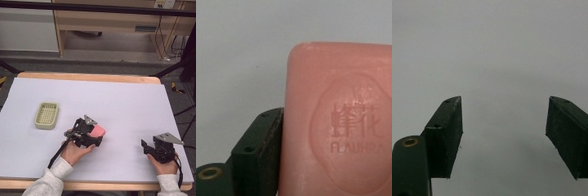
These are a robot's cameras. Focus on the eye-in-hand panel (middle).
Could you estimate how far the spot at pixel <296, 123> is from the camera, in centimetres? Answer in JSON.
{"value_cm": 8}
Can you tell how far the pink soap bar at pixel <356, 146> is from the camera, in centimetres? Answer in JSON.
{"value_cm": 8}
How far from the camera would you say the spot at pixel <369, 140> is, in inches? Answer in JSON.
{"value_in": 3}
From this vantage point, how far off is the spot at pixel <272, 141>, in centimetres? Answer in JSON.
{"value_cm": 8}
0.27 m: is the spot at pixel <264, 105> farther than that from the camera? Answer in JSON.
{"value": false}
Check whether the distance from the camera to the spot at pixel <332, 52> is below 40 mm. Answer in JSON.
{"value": false}
